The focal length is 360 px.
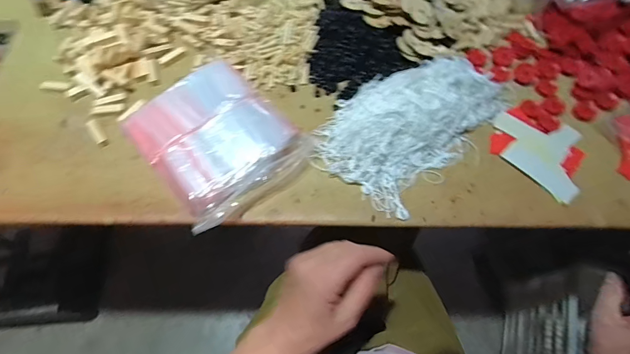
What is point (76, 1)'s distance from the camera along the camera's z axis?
1.820 feet

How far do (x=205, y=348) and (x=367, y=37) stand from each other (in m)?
0.979

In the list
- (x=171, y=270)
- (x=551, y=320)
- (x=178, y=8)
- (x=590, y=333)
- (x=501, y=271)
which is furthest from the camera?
(x=171, y=270)

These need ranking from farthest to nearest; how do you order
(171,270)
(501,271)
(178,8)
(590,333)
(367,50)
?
1. (171,270)
2. (501,271)
3. (178,8)
4. (367,50)
5. (590,333)

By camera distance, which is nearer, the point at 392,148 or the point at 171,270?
the point at 392,148

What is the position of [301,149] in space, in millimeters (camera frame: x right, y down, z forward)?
(-17, -35, 457)

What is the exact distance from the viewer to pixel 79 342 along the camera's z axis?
1094 mm

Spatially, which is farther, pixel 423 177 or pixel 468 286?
pixel 468 286

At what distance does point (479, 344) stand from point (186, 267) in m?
0.907

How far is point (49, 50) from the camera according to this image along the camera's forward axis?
21.10 inches

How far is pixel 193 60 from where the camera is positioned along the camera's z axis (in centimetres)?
51.4

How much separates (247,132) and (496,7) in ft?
1.301

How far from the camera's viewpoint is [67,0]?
1.797ft

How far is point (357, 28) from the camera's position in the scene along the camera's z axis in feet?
1.651

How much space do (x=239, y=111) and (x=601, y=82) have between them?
450mm

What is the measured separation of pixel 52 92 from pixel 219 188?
0.979 feet

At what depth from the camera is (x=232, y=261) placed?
1.047m

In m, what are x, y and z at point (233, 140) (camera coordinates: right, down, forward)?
(-0.099, -0.044, 0.439)

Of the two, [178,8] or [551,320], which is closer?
[178,8]

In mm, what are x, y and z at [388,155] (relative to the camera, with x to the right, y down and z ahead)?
(89, -27, 435)

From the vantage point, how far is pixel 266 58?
512mm

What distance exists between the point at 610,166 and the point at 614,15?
16.6 cm

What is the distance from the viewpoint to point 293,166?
0.449 meters
